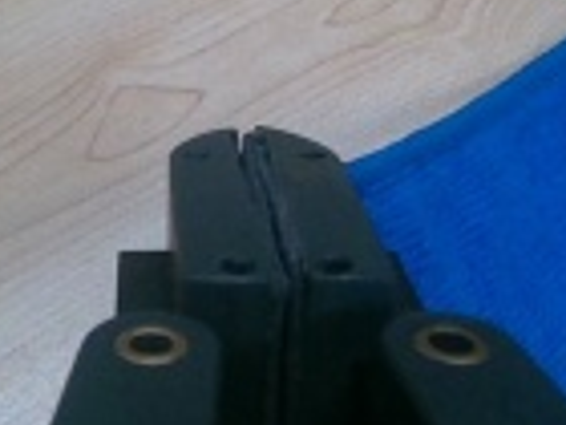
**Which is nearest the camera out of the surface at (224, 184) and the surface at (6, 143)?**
The surface at (224, 184).

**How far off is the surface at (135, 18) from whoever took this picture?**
8.1 in.

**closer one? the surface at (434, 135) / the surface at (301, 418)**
The surface at (301, 418).

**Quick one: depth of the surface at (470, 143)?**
8.3 in.

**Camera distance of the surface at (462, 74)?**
8.6 in.

